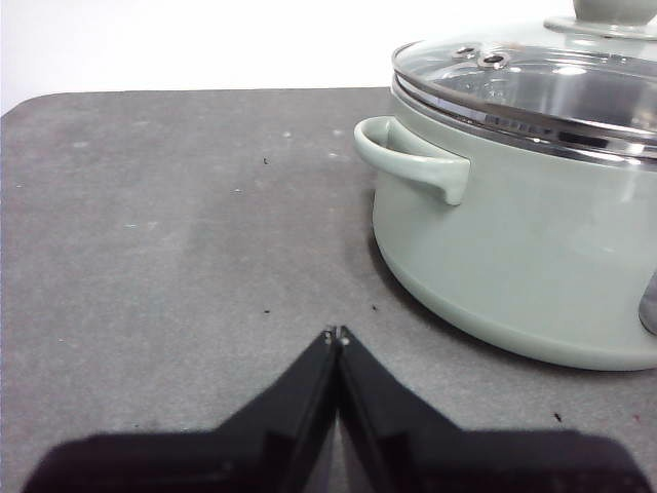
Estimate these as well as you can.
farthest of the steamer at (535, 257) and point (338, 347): The steamer at (535, 257).
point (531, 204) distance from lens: 212 millimetres.
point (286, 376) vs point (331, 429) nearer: Point (286, 376).
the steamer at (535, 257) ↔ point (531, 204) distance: 26 millimetres.
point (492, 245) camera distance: 231 millimetres.
